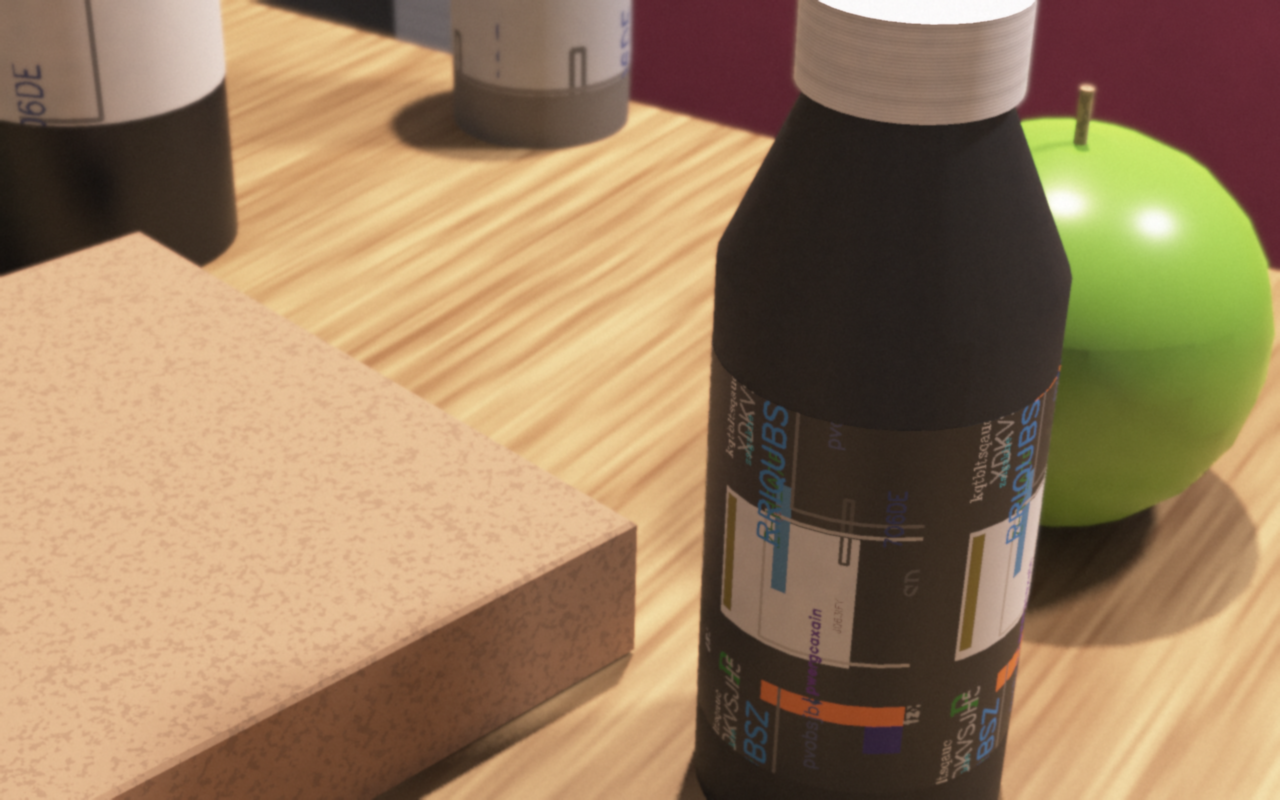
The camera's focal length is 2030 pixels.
The spot at pixel (383, 405) appears at a camera distance of 0.361 metres.
From the lens, the bottle at pixel (879, 415) is about 0.260 metres away.
Depth-wise, of the spot at pixel (764, 682) and the spot at pixel (1132, 133), the nearer is the spot at pixel (764, 682).
Along the camera's viewing axis, the spot at pixel (767, 672) is 0.287 metres out.
The vector from the bottle at pixel (879, 415) to the spot at pixel (449, 46) has a length of 2.846 metres.
